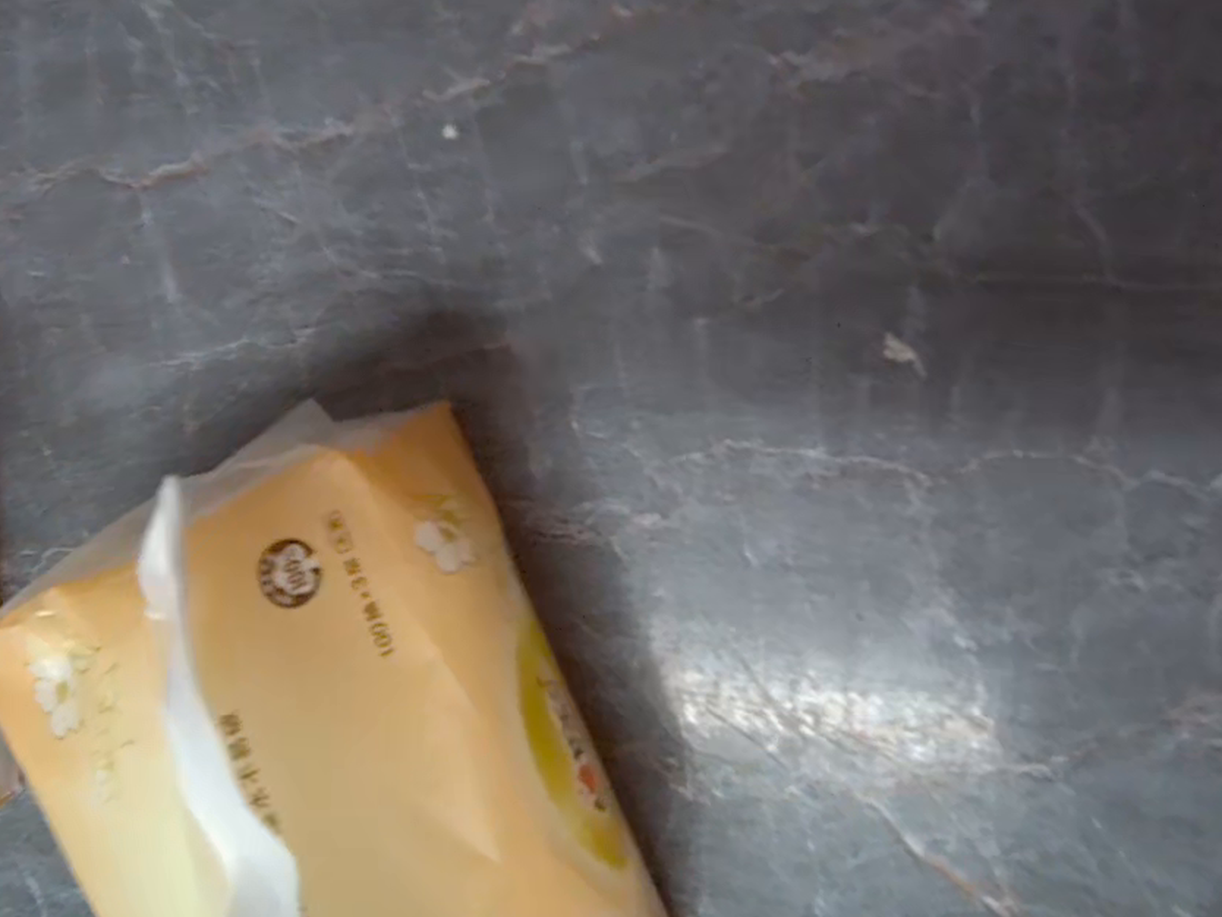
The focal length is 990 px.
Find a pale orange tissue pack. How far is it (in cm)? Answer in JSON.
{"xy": [396, 728], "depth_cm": 16.5}
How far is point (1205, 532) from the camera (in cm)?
17.4
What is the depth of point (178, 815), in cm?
17.4
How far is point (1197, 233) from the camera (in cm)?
16.6
